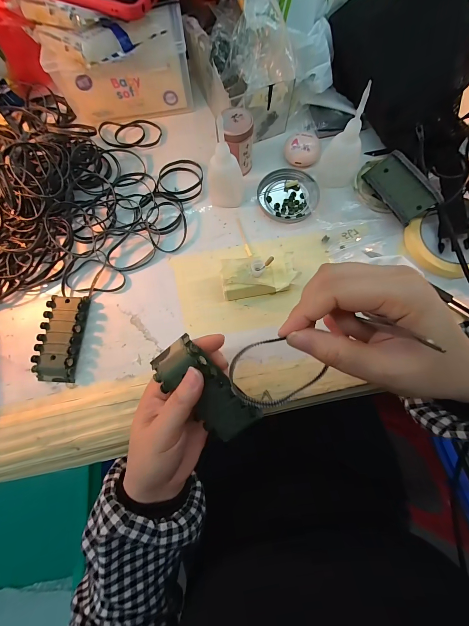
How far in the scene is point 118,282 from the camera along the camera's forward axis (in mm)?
327

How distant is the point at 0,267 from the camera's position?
317 mm

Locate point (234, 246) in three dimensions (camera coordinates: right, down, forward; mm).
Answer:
(0, -84, 334)

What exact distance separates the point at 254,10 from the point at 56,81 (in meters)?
0.263

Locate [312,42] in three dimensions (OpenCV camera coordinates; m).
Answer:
(0.099, -0.341, 0.333)

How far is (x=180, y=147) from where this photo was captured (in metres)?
0.381

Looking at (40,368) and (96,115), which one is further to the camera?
(96,115)

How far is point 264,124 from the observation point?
1.204 feet

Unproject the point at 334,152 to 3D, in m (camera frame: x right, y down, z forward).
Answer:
(0.118, -0.190, 0.312)

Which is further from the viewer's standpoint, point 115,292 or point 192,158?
point 192,158

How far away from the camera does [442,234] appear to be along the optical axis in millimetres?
321

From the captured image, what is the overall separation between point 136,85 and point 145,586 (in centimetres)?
56.6

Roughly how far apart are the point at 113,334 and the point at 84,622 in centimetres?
26.5

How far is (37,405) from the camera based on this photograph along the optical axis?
0.290 meters

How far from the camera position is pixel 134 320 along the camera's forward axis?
31.3 centimetres

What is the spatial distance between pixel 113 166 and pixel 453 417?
0.476 m

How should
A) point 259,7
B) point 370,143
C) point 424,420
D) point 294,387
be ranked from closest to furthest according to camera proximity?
point 424,420, point 294,387, point 259,7, point 370,143

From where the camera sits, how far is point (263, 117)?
360 mm

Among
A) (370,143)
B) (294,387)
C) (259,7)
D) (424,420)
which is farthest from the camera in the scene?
(370,143)

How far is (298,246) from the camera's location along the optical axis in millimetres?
329

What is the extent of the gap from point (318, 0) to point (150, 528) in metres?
0.612

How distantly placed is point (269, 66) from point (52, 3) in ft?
0.807

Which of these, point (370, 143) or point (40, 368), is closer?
point (40, 368)
